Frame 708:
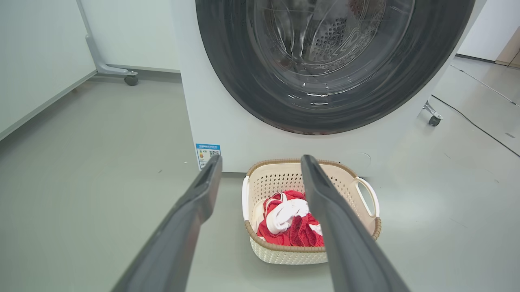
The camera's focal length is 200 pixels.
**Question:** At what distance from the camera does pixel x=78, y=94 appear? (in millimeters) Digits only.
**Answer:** 1045

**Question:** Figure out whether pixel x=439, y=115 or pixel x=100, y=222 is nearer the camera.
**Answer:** pixel x=100, y=222

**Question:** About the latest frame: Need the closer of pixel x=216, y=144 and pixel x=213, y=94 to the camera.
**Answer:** pixel x=213, y=94

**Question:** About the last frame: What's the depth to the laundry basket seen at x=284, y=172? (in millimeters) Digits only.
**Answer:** 558

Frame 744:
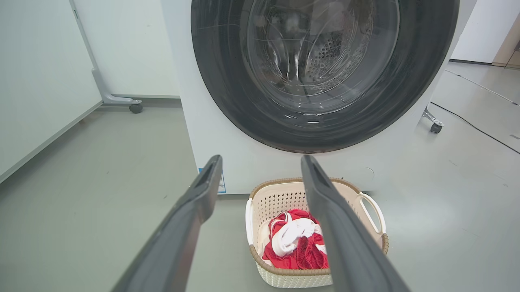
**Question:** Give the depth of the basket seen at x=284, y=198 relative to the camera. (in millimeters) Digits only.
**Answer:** 568

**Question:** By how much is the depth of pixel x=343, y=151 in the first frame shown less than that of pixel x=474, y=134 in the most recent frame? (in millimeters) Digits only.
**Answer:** 513

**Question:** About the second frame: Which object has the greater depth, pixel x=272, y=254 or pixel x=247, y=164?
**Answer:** pixel x=247, y=164

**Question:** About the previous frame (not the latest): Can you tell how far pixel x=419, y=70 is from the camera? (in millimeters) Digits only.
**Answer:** 410

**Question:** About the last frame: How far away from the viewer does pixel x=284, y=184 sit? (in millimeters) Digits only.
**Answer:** 543

